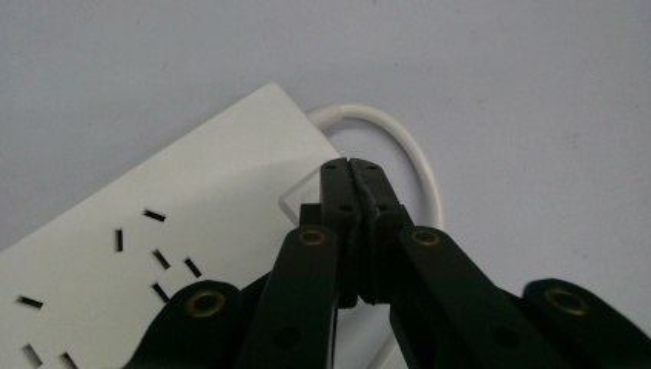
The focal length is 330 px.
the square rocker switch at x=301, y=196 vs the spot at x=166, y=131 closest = square rocker switch at x=301, y=196
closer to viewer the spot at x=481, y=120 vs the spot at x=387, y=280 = spot at x=387, y=280
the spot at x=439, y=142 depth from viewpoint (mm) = 173
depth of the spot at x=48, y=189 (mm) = 137
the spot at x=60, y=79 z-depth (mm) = 150
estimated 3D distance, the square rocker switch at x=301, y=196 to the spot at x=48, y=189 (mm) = 106
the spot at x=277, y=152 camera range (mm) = 131
